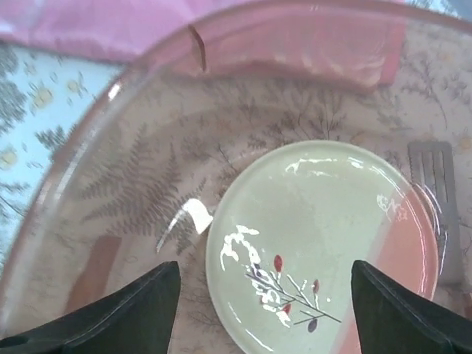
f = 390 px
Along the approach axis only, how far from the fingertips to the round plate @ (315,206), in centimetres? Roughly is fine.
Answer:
16
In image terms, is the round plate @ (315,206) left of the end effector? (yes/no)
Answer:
no
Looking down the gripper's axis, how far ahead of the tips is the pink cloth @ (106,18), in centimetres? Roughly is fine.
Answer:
26
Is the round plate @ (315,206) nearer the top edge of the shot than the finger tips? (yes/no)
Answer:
yes
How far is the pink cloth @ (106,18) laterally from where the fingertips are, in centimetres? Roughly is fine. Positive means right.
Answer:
-14
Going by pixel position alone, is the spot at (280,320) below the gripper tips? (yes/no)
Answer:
yes
